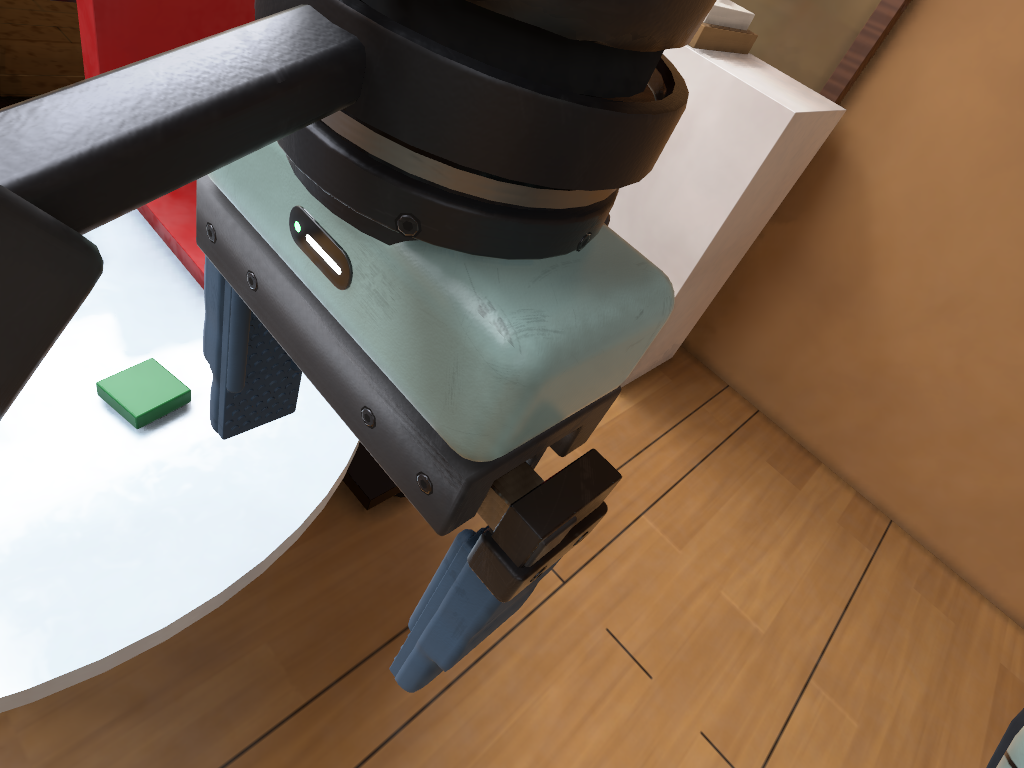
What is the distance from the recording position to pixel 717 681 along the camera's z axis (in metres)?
1.336

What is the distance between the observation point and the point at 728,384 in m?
2.179

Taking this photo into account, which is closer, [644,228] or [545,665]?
[545,665]

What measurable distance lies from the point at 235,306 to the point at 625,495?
5.055ft

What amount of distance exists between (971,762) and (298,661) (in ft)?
4.970

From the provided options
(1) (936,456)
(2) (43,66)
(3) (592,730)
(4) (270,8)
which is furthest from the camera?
(2) (43,66)

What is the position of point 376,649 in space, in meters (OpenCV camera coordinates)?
(-0.250, 0.490, 1.138)

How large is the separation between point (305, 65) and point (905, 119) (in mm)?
1969

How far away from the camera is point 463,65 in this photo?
0.073m

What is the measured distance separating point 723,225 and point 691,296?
0.291m

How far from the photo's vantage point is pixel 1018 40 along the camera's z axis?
1420mm

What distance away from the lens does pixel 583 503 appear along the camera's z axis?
0.123m

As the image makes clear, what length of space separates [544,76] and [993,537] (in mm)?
2242

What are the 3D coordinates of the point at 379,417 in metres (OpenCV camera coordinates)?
(-0.025, 0.006, 0.118)

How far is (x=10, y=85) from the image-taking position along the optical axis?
1966 mm

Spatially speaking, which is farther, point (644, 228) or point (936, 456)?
point (936, 456)

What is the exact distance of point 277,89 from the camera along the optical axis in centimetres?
6.8

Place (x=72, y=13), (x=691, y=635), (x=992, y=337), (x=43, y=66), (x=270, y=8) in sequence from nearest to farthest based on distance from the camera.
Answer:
(x=270, y=8), (x=691, y=635), (x=992, y=337), (x=43, y=66), (x=72, y=13)

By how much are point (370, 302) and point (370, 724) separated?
113.5 cm

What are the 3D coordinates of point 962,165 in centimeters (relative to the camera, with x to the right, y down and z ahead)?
(113.7, -55.2, 155.8)

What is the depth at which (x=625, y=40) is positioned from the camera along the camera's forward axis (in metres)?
0.076

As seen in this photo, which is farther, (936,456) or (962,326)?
(936,456)

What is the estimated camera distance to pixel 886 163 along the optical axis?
65.46 inches
